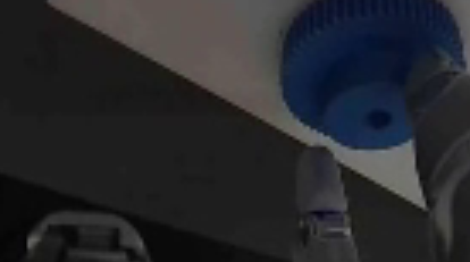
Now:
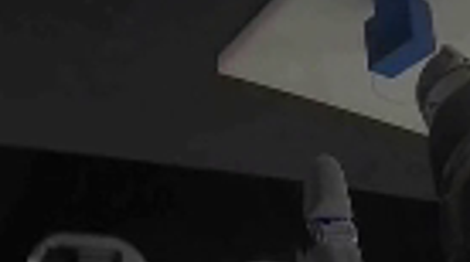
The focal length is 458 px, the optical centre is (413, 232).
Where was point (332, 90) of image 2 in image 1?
[221, 59]
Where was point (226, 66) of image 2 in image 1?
out of view
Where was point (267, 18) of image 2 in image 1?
out of view
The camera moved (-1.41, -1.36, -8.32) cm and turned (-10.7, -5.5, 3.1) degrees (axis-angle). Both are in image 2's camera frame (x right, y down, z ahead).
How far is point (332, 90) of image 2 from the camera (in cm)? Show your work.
In image 1: (221, 59)
Lens distortion: too large to triangulate
Depth ≈ 22.1 cm
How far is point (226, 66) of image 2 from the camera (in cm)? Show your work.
In image 1: out of view, so can't triangulate
Depth ≈ 18.4 cm
